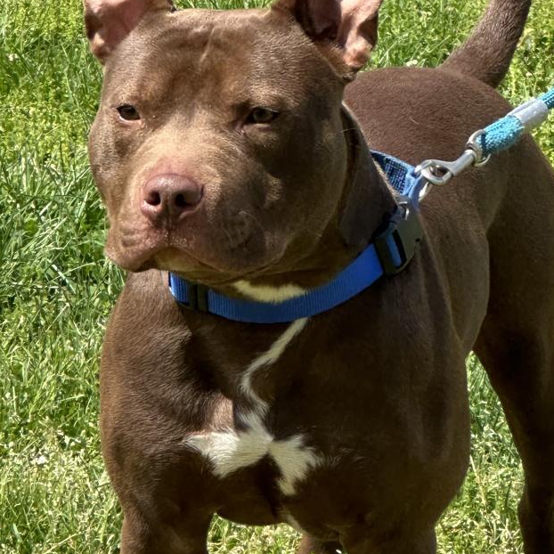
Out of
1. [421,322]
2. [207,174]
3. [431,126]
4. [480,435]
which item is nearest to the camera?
[207,174]

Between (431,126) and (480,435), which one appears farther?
(480,435)

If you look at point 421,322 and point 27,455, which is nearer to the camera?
point 421,322

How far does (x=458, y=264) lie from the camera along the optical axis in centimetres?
338

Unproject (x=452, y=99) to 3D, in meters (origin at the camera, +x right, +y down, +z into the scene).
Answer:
(0.43, -0.43, 3.77)

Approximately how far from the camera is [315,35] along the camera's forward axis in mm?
2979

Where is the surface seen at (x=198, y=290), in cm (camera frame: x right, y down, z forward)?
(-15, 3, 291)

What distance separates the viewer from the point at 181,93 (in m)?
2.74

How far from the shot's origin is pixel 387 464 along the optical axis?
2.89 metres

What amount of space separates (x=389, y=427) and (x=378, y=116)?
1.00 metres

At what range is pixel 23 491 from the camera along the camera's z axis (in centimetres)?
395

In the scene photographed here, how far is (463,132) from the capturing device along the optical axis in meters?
3.71

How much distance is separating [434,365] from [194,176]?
2.38 ft

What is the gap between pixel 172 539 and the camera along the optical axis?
3.04 meters

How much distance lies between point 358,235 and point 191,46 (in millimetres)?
477

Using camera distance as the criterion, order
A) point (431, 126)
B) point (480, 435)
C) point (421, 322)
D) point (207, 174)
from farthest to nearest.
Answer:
point (480, 435)
point (431, 126)
point (421, 322)
point (207, 174)

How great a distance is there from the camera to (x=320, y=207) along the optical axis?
2.77 meters

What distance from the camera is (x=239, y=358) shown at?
9.60ft

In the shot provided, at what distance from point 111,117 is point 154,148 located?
0.64 ft

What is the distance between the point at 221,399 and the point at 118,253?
1.38 ft

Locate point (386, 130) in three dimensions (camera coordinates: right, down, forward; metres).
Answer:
(0.25, -0.34, 3.60)

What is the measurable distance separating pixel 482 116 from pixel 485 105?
0.06 m
